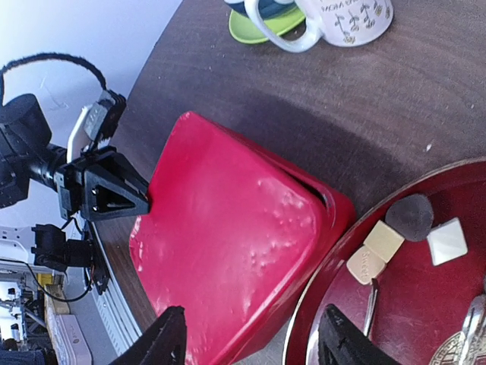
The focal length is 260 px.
To line up on the red plate seen at (424, 298), the camera view shows the gripper should go down.
From the viewpoint of this photo, the red plate seen at (424, 298) is 14.2cm away.
Relative to my fingers, the red plate seen at (424, 298) is on my right.
